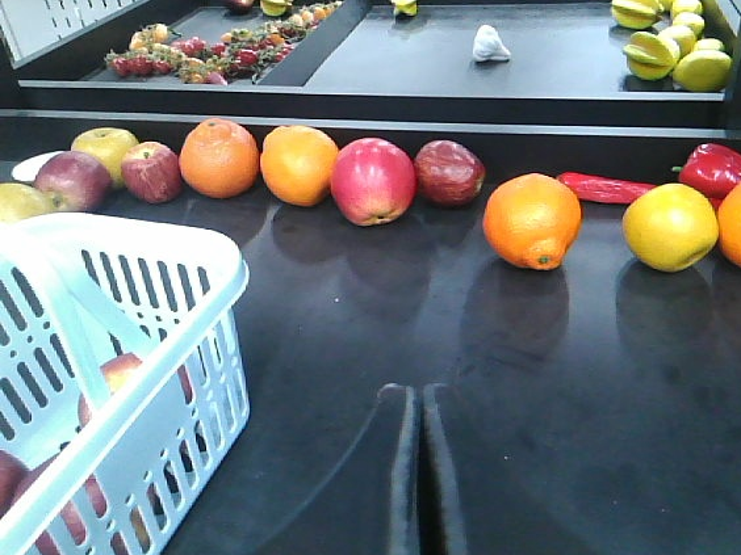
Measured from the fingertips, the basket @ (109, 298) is 43.9 cm away.
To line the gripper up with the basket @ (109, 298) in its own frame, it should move 23.1 cm left and 12.4 cm down.
